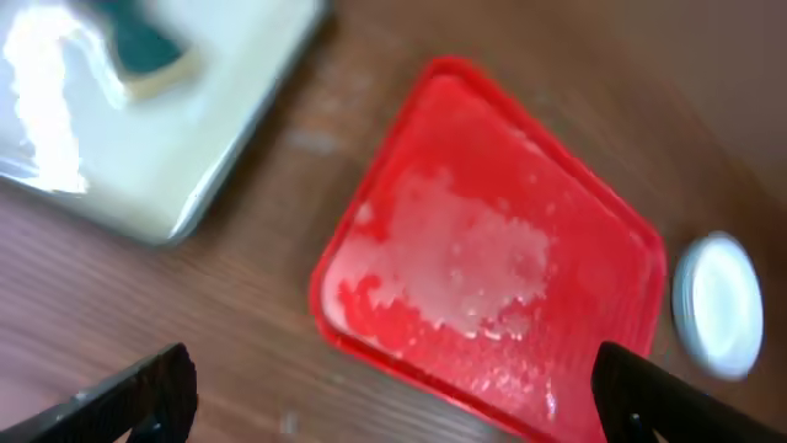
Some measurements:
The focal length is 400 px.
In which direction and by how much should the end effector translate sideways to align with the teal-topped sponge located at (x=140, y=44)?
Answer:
I'd say 176 mm to the left.
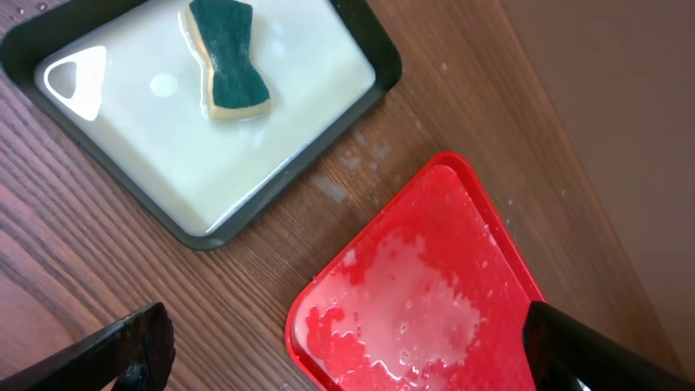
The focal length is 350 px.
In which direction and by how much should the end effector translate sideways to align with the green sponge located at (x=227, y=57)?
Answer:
I'd say 98 mm to the left.
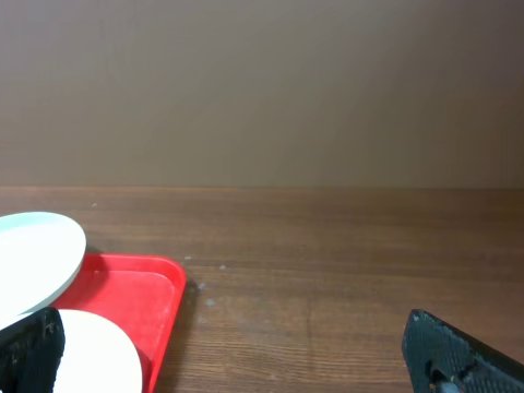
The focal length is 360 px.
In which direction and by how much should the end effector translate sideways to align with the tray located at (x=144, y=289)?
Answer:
I'd say 99 mm to the left.
